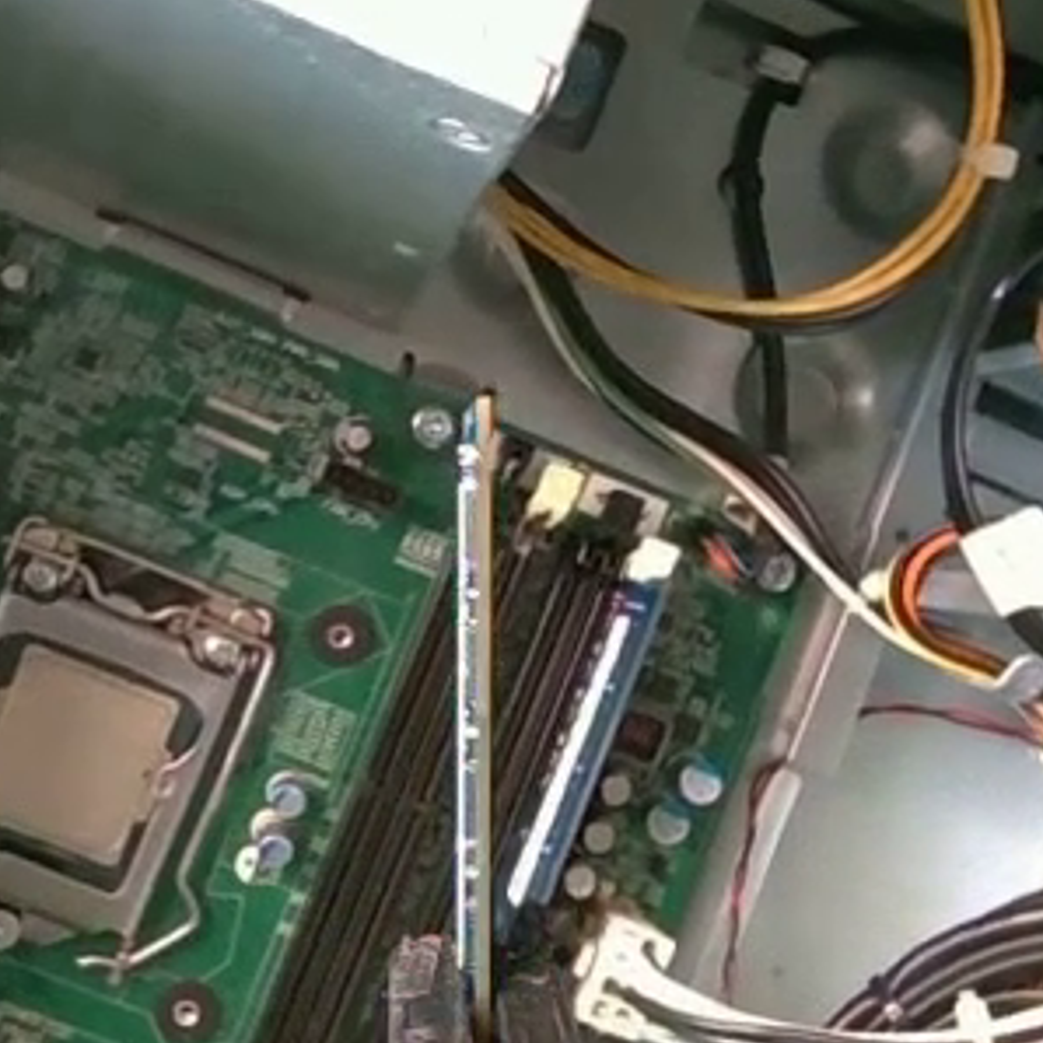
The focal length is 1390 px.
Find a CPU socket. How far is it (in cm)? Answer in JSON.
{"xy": [103, 715], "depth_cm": 25.3}
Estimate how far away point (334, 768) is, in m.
0.263
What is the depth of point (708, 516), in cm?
26.9
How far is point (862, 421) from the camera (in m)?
0.287
